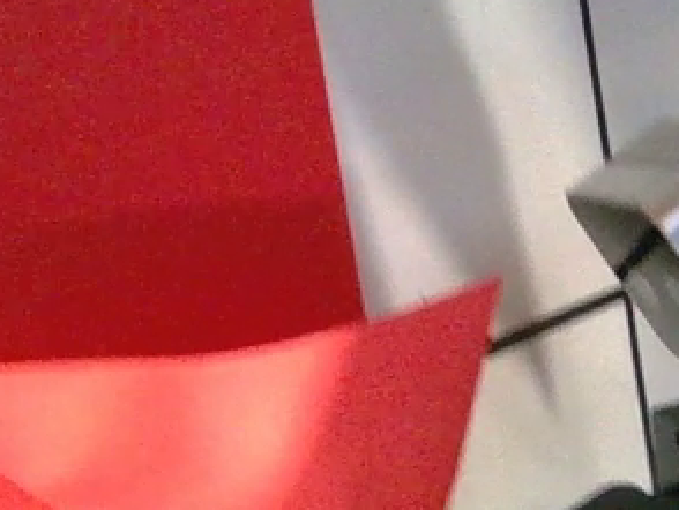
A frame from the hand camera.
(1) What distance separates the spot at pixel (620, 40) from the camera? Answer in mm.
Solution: 238 mm.
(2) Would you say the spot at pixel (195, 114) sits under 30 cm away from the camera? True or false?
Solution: True.
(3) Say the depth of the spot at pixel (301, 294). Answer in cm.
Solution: 16 cm.
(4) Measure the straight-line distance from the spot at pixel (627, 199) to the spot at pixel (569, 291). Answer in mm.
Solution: 70 mm.
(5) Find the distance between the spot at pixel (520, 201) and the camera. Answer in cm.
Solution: 20 cm.
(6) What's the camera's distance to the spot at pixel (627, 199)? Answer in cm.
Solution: 15 cm.
